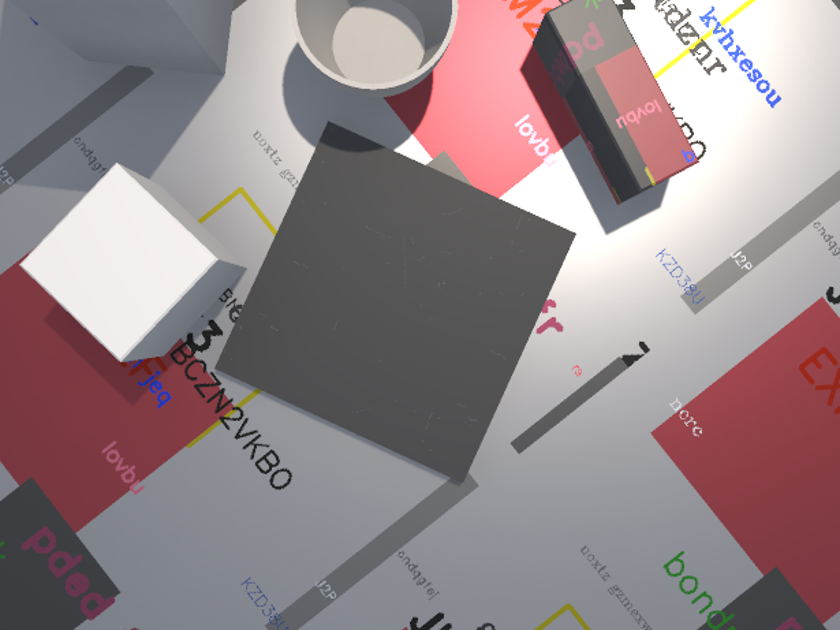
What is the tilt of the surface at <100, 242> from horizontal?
about 0°
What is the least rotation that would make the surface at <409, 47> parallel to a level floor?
about 0°
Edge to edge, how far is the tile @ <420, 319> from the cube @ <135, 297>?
about 0.6 cm
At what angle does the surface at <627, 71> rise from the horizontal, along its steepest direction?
about 0°
